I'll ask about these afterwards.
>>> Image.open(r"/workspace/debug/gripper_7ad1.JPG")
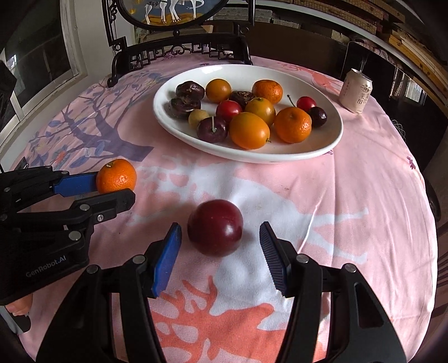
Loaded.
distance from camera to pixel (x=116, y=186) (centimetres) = 11.5
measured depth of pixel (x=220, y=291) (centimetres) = 10.3
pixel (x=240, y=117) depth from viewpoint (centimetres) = 15.5
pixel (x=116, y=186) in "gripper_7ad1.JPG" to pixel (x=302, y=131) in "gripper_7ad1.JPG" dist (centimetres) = 17.6
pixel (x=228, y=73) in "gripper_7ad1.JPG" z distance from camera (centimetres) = 27.4
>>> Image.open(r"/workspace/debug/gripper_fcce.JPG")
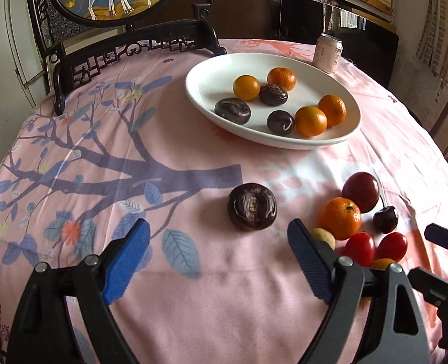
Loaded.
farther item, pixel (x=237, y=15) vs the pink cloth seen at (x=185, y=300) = pixel (x=237, y=15)
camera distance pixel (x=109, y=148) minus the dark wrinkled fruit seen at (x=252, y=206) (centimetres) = 5.7
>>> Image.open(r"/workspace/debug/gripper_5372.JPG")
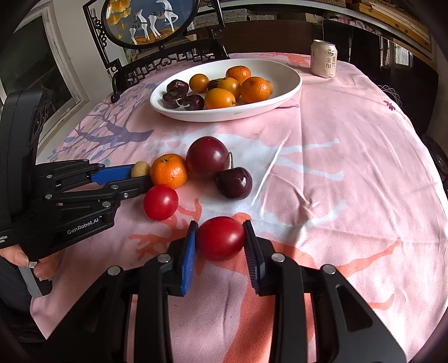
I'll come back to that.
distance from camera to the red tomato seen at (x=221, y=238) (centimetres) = 9.9
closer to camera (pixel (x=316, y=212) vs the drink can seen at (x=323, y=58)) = pixel (x=316, y=212)
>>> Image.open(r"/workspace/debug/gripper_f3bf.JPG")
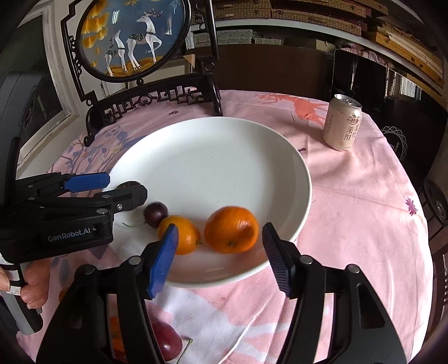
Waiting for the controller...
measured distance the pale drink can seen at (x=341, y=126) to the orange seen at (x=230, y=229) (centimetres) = 24.4
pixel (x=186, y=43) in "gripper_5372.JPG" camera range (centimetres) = 38.6
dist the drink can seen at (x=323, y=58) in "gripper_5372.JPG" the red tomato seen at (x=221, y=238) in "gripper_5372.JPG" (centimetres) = 41.0
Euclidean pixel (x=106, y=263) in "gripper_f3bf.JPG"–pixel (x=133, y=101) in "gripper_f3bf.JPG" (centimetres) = 40.5
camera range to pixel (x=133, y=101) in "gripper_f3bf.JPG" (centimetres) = 38.5
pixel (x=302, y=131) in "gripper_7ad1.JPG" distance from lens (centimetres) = 15.6
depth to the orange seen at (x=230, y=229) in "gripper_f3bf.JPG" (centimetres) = 13.0
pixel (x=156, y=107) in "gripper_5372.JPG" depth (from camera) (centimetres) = 21.5
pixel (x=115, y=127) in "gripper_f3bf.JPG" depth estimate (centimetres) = 39.3
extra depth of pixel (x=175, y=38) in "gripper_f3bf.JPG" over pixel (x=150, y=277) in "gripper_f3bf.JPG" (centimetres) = 21.6
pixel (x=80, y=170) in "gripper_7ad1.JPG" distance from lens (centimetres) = 16.6
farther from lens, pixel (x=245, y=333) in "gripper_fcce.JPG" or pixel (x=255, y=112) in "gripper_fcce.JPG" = pixel (x=255, y=112) in "gripper_fcce.JPG"
